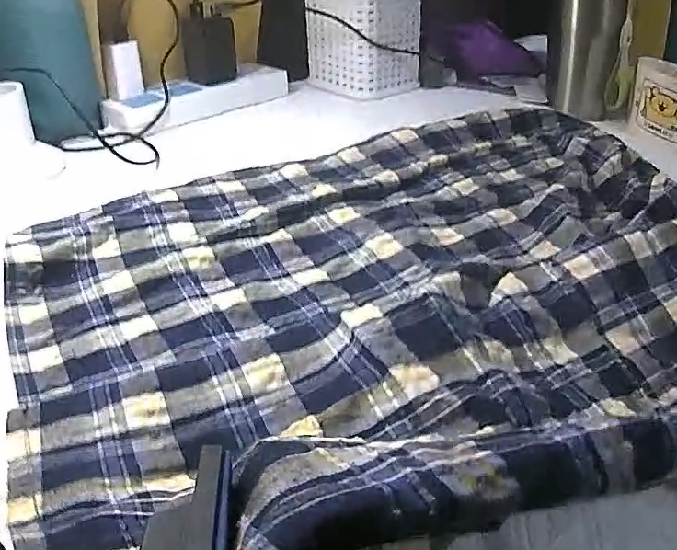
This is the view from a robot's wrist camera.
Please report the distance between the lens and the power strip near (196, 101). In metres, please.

~0.514m.

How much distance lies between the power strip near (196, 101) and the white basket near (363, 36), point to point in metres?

~0.177m.

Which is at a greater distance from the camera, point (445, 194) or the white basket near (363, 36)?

The white basket near (363, 36).

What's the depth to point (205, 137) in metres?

~0.483m.

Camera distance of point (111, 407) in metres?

~0.203m.

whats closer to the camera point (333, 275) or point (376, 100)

Point (333, 275).

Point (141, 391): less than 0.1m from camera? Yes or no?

No.

